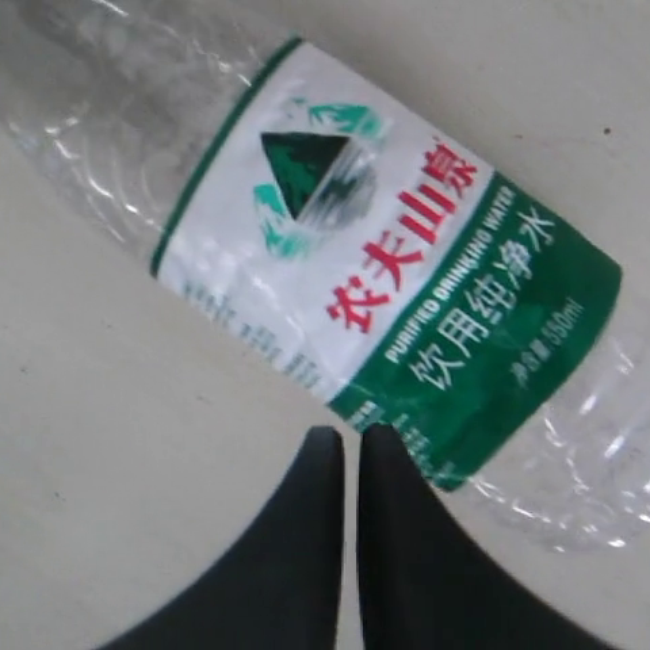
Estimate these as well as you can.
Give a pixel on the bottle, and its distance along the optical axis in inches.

(398,270), 5.9 inches

